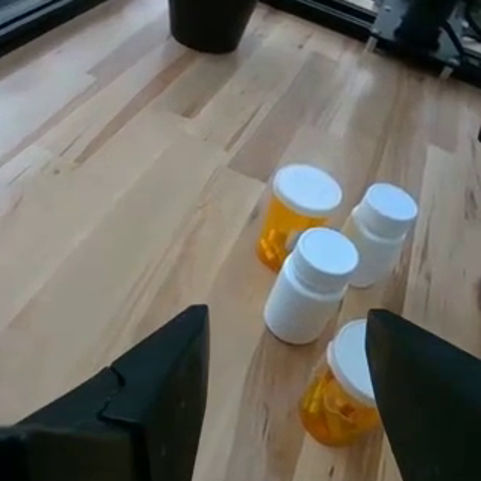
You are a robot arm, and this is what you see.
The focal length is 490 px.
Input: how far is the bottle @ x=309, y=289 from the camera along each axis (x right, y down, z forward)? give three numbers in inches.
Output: (1.3, 0.9, 10.8)
